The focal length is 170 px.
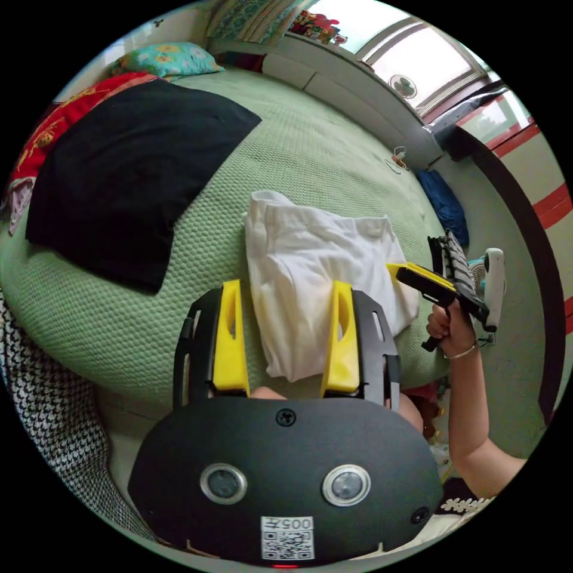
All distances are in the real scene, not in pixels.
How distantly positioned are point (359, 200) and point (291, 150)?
0.657 feet

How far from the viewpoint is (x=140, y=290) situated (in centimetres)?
14.3

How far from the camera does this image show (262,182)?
0.775 ft

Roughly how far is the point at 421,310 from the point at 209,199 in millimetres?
503

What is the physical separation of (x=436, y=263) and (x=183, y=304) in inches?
28.96

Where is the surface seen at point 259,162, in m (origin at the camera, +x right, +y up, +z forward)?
(-0.055, 0.233, 0.249)

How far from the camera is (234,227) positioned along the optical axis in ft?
0.677

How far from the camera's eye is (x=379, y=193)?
43.4 centimetres

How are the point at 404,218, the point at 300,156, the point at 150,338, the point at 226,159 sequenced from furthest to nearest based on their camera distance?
the point at 404,218
the point at 300,156
the point at 226,159
the point at 150,338

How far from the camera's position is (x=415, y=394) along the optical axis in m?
0.915

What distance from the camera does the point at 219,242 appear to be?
19.5cm

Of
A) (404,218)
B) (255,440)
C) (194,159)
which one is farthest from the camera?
(404,218)

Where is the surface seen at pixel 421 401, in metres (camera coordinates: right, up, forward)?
(1.052, -0.881, 0.917)

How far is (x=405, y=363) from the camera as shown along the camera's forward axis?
0.958 ft

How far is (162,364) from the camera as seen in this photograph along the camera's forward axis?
0.142 metres

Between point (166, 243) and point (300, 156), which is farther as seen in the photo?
point (300, 156)

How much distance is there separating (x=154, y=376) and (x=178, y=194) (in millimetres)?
212

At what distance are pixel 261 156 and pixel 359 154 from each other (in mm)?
518

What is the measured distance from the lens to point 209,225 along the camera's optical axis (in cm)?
19.1

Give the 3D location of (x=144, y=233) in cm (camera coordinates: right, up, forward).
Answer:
(-15.7, 6.3, 13.4)

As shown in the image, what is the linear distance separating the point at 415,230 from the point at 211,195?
2.138 ft

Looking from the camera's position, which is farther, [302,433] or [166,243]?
[166,243]

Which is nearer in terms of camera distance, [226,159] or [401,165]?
[226,159]
